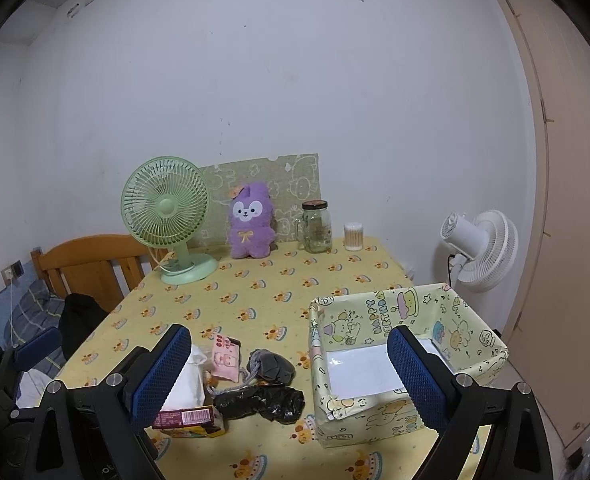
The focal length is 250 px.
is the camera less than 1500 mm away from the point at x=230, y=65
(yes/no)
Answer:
Yes.
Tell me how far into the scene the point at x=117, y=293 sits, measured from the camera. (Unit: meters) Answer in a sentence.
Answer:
The camera is separated from the point at x=117, y=293 by 0.844 m.
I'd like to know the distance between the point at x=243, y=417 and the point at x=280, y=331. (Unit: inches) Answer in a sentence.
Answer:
The segment joining the point at x=243, y=417 and the point at x=280, y=331 has a length of 6.8 in.
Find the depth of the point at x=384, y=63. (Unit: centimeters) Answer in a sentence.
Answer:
Looking through the camera, the point at x=384, y=63 is about 62.9 cm away.
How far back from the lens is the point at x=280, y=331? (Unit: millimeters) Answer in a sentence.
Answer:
The range from the camera to the point at x=280, y=331 is 390 mm.
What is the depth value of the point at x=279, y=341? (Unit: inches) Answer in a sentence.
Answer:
From the lens, the point at x=279, y=341 is about 14.4 in away.
